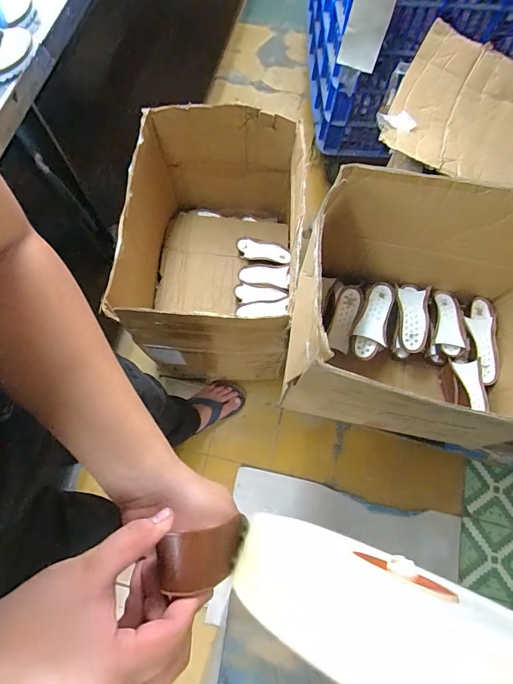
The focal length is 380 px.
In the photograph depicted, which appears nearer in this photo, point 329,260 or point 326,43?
point 329,260

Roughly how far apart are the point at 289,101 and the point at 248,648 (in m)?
2.08

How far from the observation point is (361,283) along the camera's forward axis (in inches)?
39.90

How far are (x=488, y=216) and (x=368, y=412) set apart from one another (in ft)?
1.48

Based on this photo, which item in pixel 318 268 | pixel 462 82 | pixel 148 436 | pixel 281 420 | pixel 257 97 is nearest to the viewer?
pixel 148 436

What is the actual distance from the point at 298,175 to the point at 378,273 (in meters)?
0.36

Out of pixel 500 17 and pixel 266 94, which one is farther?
pixel 266 94

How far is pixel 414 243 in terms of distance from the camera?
0.84 metres

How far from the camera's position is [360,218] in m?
0.82

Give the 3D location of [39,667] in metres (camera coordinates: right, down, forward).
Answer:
(-0.135, 0.202, 0.237)

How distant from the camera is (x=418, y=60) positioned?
0.96 meters

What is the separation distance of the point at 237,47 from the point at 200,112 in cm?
106.7

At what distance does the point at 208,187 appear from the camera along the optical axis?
4.432 ft

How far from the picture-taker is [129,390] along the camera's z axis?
356mm

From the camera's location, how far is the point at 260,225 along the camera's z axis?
1.46 metres

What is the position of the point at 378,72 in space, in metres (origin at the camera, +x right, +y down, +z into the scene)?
(0.363, -0.801, 1.133)

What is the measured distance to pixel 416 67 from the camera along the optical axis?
0.96 metres

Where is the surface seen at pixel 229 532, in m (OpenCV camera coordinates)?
(-0.024, 0.164, 0.329)

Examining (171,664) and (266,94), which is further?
(266,94)

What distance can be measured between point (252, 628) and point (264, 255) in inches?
42.05

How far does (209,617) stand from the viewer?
108.9 cm

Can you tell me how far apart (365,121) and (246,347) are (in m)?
0.92

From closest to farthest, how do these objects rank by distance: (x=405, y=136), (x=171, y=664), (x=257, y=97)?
1. (x=171, y=664)
2. (x=405, y=136)
3. (x=257, y=97)
